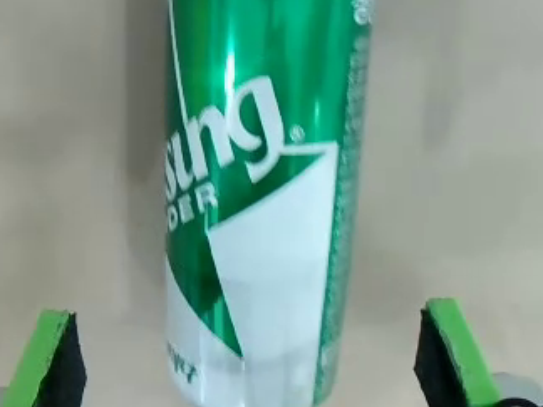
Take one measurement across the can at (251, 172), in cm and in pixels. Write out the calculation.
Real span ≈ 4.7 cm
Endpoints: (164, 171), (357, 174)
Span in the image = √((357 − 164)² + (174 − 171)²) = 193 px
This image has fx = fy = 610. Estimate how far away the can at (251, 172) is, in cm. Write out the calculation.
Depth = focal length × real span ÷ span in the image = 610 × 4.7 ÷ 193 = 14.9 cm
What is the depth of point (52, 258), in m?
0.190
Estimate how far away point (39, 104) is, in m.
0.175
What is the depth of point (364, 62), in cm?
14.2
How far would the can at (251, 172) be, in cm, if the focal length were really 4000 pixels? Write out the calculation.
Depth = focal length × real span ÷ span in the image = 4000 × 4.7 ÷ 193 = 97.4 cm
